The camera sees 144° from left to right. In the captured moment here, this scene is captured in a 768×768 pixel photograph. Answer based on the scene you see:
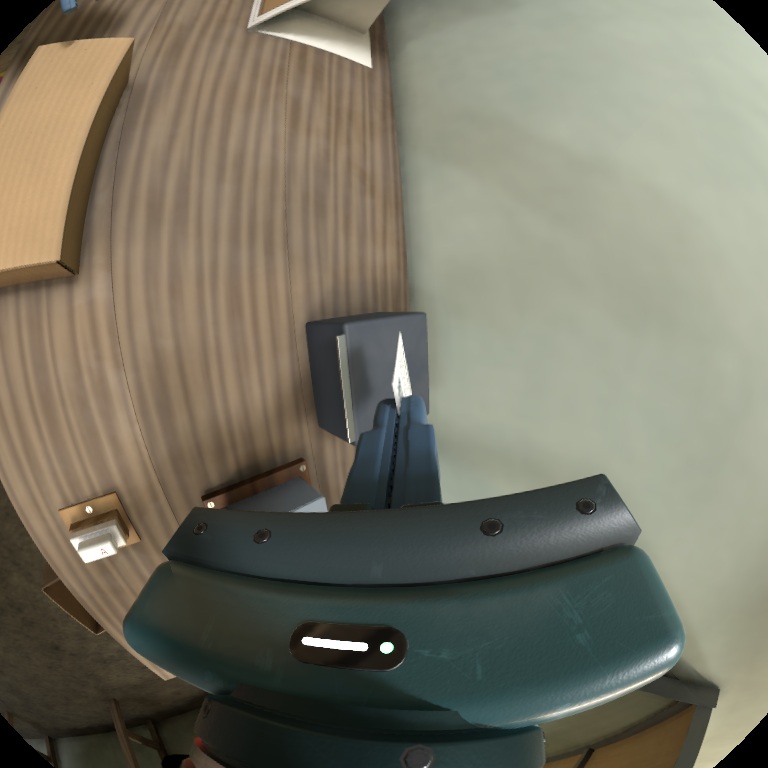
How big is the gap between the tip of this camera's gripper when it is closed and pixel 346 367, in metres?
0.121

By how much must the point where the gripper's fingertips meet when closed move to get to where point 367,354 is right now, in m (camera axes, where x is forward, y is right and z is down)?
(0.124, -0.024, -0.042)

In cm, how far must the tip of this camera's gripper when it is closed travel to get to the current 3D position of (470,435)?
26.1

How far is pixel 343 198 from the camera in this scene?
0.305m

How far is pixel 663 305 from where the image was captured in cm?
18.1

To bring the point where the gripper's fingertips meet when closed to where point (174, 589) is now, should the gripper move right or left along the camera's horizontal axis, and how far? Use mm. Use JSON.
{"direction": "left", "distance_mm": 55}

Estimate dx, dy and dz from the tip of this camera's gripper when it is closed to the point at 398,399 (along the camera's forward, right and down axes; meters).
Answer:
(-0.012, -0.003, -0.008)

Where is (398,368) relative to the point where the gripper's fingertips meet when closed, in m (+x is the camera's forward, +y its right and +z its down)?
(0.007, -0.002, -0.023)

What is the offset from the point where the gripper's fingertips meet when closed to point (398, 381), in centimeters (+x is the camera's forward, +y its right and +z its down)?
(-0.2, -0.2, -1.6)

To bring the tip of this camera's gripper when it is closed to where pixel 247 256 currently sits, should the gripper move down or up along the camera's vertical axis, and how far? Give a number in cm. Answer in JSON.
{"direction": "up", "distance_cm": 13.5}

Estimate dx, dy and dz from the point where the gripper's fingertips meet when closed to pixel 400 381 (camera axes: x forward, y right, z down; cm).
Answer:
(0.8, -0.1, -1.7)

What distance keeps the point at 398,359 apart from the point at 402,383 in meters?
0.013

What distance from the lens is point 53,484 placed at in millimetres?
145

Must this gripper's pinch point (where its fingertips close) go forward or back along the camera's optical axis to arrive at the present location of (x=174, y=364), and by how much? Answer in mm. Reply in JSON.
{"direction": "forward", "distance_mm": 72}

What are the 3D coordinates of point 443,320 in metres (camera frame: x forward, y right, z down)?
(0.375, 0.075, -0.080)

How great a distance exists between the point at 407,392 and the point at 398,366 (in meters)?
0.038

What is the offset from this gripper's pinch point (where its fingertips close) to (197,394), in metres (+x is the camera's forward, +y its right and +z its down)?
(0.091, -0.180, -0.006)

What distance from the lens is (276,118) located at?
0.736 feet

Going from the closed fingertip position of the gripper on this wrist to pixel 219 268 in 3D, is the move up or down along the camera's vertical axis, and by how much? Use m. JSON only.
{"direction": "up", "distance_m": 0.120}

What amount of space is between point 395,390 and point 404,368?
67mm
